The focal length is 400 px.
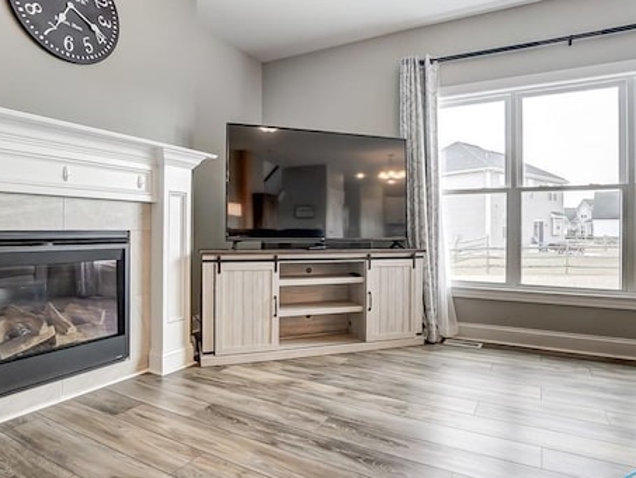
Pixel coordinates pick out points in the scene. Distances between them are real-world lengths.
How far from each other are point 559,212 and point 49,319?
358 cm

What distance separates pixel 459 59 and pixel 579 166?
1.30 meters

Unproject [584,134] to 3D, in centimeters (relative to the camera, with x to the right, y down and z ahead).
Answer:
(208, -82, 305)

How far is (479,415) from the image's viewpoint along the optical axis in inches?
76.9

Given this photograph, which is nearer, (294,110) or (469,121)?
(469,121)

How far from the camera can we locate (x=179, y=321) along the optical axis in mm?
2670

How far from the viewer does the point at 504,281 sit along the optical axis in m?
3.31

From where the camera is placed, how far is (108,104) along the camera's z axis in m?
2.39

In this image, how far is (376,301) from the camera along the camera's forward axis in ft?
10.3

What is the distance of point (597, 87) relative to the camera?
298 centimetres

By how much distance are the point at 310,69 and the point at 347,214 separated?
176 cm

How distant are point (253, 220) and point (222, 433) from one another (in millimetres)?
1550

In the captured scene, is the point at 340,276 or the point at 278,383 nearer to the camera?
the point at 278,383

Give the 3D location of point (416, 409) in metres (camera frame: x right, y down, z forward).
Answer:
(0.50, 0.86, 2.02)

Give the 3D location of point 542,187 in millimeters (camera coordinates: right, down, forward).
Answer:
(1827, -419, 3188)

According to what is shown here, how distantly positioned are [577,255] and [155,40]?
3.48 meters

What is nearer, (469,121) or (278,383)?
(278,383)

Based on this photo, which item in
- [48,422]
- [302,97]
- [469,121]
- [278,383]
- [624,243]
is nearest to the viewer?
[48,422]

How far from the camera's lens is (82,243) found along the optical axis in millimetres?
2240

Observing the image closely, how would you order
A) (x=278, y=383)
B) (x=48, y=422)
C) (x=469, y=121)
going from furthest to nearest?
(x=469, y=121) → (x=278, y=383) → (x=48, y=422)

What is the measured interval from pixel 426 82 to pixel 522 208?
1350 mm

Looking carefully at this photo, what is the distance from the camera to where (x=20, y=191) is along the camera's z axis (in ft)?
6.34

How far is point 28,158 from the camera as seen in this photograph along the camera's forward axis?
195 centimetres
